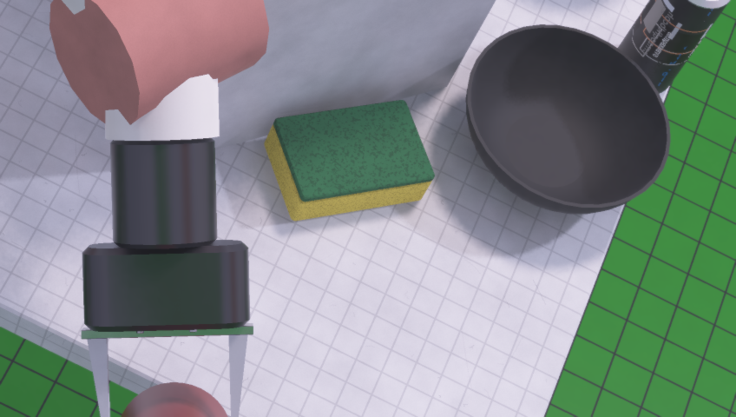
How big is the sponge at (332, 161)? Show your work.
Physical size ~ 11.6 cm
Edges: (274, 171), (423, 146)
Apparent size = sqrt((423 - 274)**2 + (171 - 146)**2) = 151 px
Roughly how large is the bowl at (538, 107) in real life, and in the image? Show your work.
Physical size ~ 16.7 cm
Edges: (470, 73), (662, 169)
Apparent size = sqrt((662 - 470)**2 + (169 - 73)**2) = 215 px
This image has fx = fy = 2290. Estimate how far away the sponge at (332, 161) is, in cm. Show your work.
Distance = focal length * physical size / apparent size = 2290 * 11.6 / 151 = 175.9 cm
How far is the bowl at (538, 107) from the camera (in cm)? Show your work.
Distance = focal length * physical size / apparent size = 2290 * 16.7 / 215 = 177.9 cm
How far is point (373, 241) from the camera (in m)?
1.75
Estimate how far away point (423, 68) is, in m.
1.79
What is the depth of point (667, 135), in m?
1.80
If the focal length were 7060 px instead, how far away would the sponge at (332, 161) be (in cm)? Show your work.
Distance = focal length * physical size / apparent size = 7060 * 11.6 / 151 = 542.4 cm
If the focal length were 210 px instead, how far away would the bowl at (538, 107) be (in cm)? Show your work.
Distance = focal length * physical size / apparent size = 210 * 16.7 / 215 = 16.3 cm
